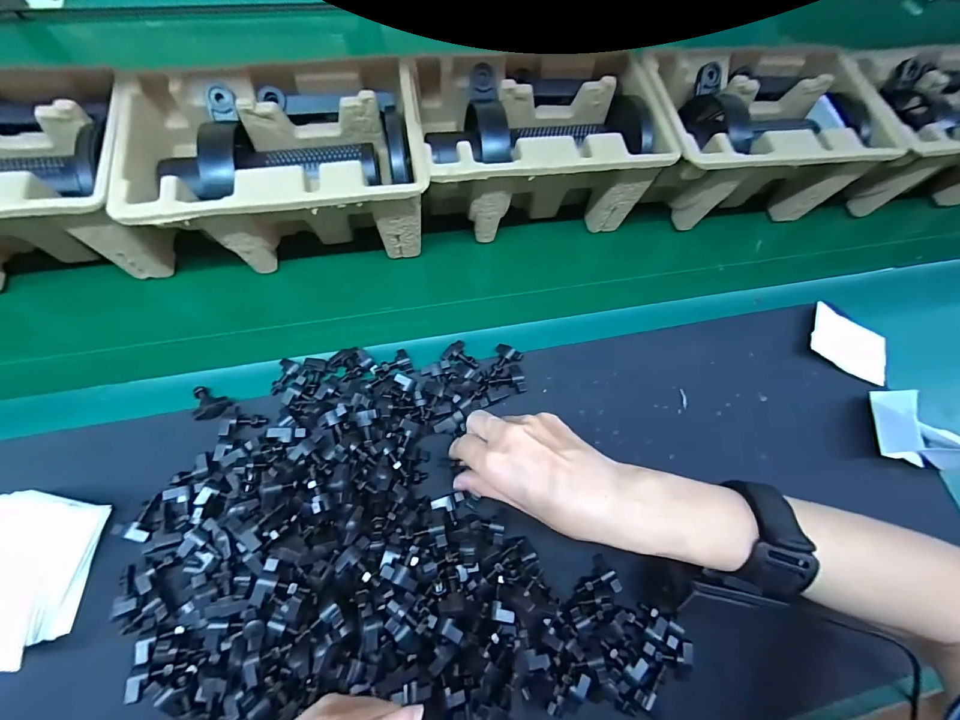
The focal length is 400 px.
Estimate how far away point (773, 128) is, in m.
0.369
